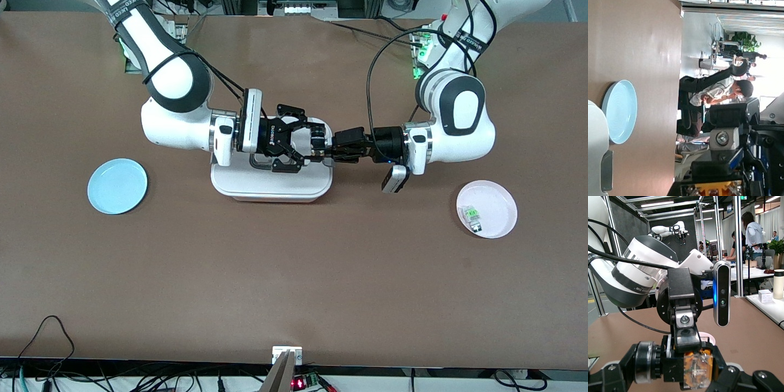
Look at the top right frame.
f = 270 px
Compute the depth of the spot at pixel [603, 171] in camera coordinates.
About 453 mm from the camera.
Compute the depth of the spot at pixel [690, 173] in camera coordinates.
About 184 mm from the camera.
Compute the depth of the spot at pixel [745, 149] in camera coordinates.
About 262 mm from the camera.
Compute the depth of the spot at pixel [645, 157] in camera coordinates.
About 1086 mm from the camera.
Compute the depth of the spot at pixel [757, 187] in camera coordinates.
About 146 mm from the camera.
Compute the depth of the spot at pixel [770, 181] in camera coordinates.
About 305 mm from the camera.
